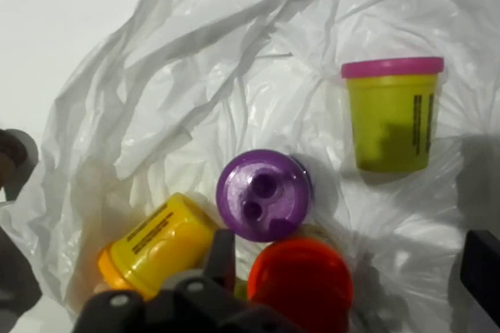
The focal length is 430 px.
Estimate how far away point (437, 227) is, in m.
0.245
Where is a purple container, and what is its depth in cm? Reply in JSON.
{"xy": [264, 190], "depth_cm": 19.9}
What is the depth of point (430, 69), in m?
0.198
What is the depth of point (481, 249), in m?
0.145
